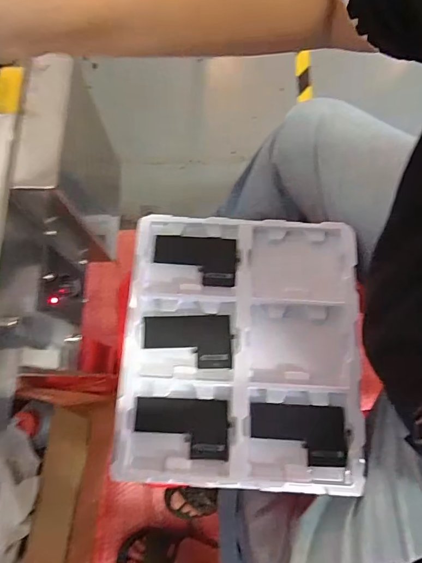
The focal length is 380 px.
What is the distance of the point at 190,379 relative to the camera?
1.450ft

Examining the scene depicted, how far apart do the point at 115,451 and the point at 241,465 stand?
14.2cm

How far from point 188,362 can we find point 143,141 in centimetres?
81.7

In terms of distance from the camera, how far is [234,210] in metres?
0.713

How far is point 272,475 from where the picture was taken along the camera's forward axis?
416 mm

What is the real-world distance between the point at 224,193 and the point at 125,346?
832mm

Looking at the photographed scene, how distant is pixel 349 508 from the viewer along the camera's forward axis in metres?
0.400

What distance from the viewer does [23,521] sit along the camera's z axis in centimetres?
58.0

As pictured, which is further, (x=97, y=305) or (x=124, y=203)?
(x=124, y=203)

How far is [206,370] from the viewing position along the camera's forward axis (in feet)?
1.473

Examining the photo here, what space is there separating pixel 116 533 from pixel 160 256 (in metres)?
0.709

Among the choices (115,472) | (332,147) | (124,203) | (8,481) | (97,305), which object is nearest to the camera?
(115,472)

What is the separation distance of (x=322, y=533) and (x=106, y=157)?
992 millimetres

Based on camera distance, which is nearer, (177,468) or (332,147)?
(177,468)

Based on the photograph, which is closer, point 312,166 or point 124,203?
point 312,166

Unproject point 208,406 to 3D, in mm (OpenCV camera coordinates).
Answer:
(-3, 147, 439)

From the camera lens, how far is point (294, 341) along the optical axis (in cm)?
46.1

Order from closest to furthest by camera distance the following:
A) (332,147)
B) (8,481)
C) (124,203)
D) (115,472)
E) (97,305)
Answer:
(115,472) → (332,147) → (8,481) → (97,305) → (124,203)

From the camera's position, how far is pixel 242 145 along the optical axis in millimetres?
1140

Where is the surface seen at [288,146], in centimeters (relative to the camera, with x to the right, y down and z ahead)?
(11.6, -20.2, 56.1)

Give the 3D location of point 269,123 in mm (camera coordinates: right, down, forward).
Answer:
(173, -471, 1115)

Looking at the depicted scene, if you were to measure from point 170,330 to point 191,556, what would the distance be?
637 mm

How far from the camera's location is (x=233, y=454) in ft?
1.388
